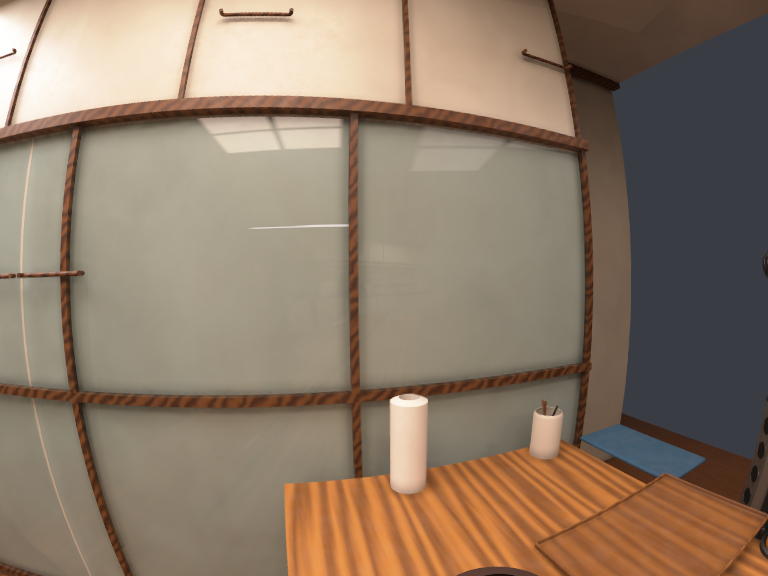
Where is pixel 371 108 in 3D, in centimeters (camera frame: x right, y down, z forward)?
(-3.8, -54.9, 106.3)

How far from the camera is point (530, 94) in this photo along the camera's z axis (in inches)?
49.88

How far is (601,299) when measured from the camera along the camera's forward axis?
2113mm

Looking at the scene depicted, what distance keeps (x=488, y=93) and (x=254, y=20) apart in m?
0.87

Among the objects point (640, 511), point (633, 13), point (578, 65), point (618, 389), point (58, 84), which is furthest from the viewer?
point (618, 389)

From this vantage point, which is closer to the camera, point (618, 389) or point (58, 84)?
point (58, 84)

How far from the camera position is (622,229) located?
85.00 inches

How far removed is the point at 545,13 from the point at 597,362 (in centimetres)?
202.5

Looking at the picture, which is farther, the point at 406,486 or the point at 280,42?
the point at 280,42

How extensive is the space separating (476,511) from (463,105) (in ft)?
4.13

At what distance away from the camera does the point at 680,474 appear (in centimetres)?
74.3

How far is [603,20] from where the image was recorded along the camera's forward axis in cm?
143.3

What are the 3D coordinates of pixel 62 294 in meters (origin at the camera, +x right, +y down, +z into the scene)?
(-0.981, 0.020, 0.856)

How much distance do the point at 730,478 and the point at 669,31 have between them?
279.8 centimetres

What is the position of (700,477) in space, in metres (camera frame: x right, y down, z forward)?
(2.100, 1.257, 1.646)

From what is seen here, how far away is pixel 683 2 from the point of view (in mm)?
1069

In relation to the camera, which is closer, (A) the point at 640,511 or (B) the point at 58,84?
(A) the point at 640,511

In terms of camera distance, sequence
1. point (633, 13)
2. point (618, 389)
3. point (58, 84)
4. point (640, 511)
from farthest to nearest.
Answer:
point (618, 389), point (633, 13), point (58, 84), point (640, 511)

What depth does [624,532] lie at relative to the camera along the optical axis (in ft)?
1.95

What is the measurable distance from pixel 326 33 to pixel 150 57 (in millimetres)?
608

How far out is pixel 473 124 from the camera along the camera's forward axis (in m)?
1.15

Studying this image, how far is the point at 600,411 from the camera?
215.2 centimetres

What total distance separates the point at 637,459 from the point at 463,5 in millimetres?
1747
